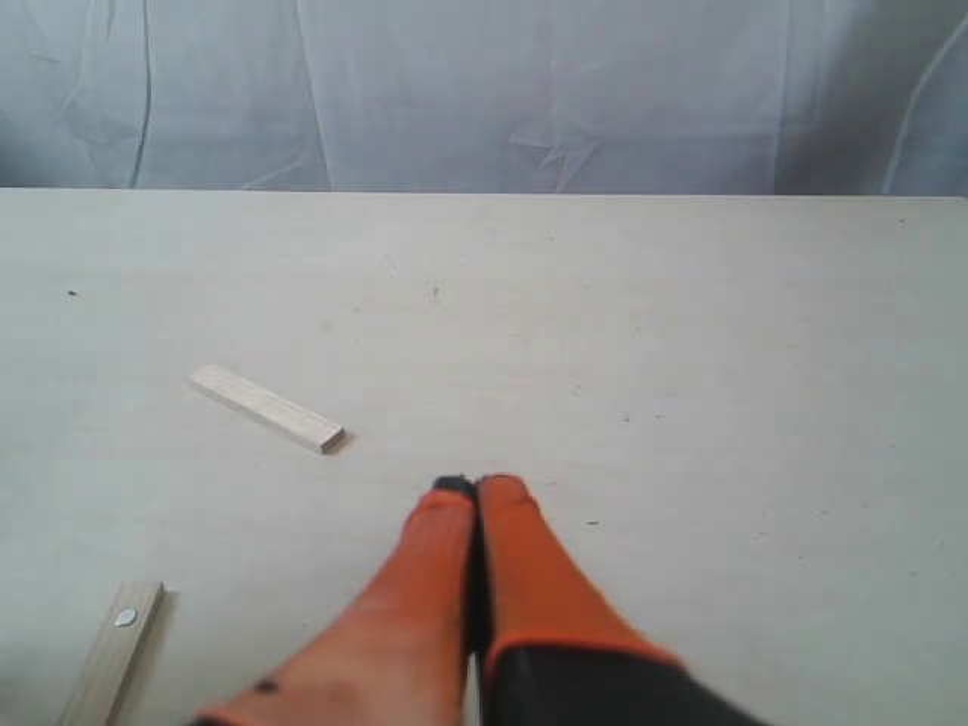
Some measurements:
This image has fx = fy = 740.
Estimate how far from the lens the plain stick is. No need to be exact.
0.41 m.
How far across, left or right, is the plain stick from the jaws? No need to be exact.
Left by 0.11 m.
